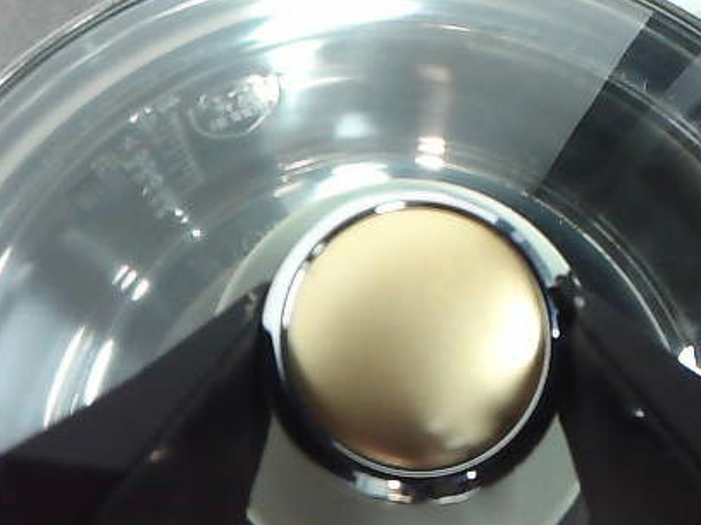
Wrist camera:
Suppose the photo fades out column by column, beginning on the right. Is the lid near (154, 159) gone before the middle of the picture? no
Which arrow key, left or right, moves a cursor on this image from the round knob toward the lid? left
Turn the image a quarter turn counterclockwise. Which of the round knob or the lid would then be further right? the round knob
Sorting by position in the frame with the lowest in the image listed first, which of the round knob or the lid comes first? the round knob
